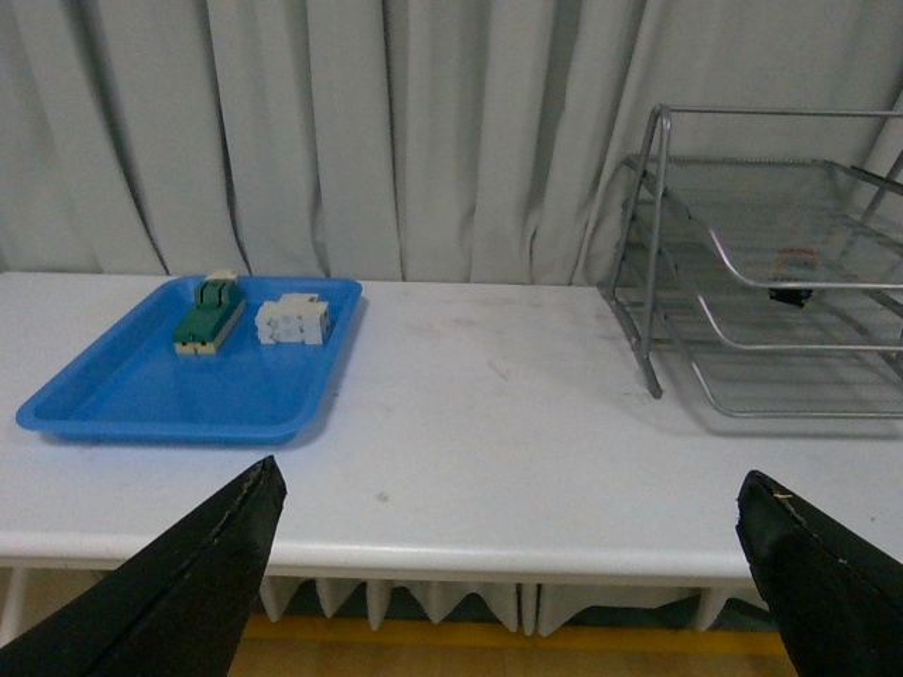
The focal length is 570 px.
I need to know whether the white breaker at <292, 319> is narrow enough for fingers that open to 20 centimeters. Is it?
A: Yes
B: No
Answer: A
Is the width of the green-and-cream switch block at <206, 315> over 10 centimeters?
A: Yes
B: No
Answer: B
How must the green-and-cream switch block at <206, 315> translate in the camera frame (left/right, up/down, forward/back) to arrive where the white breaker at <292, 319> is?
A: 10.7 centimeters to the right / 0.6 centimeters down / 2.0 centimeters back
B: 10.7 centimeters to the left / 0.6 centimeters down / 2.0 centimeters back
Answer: A
